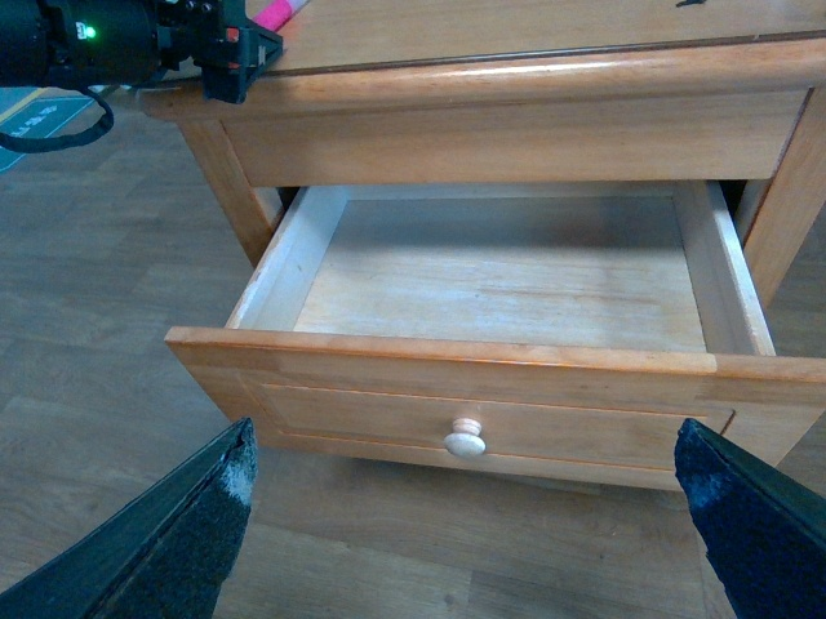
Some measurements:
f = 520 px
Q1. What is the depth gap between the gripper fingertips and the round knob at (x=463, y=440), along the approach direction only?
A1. 16.0 cm

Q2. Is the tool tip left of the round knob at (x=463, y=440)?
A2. yes

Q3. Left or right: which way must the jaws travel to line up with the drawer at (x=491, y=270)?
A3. right

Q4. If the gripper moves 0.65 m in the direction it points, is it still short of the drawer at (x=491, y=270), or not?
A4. no

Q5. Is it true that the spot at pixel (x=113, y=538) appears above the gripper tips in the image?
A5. no

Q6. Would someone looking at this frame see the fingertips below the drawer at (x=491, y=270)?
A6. yes

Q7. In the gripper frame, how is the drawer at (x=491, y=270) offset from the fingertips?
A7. right: 6.0 cm; down: 12.5 cm; forward: 34.2 cm

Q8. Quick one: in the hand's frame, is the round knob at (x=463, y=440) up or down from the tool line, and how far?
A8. down: 15.5 cm

